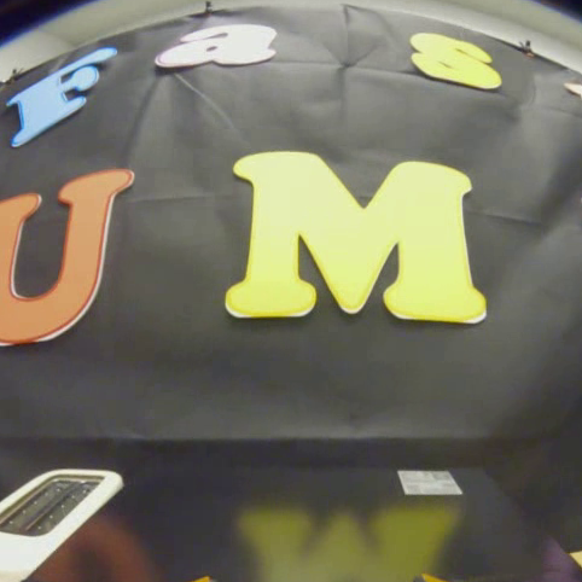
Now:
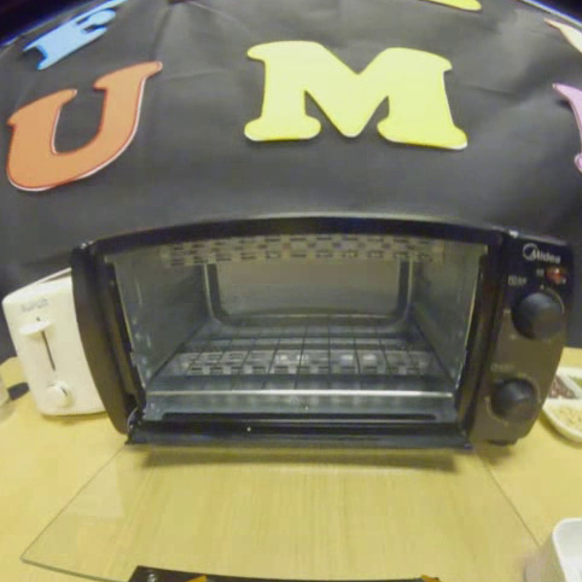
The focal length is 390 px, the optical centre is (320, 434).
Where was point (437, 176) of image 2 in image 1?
[449, 370]
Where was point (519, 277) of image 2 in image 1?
moved
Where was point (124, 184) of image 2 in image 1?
[90, 356]
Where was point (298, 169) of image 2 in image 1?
[288, 363]
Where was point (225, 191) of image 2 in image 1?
[201, 388]
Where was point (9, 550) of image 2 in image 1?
out of view
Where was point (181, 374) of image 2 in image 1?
out of view
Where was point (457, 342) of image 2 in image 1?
out of view
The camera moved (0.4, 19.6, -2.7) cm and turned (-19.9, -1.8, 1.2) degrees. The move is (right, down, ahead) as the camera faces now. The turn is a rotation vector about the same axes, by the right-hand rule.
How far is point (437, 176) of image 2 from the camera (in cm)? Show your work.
Same point in image 1: (449, 370)
Lens distortion: too large to triangulate
Estimated depth ≈ 45.2 cm
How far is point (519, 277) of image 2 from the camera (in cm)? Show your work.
Same point in image 1: it moved, so can't triangulate
Estimated depth ≈ 21.2 cm
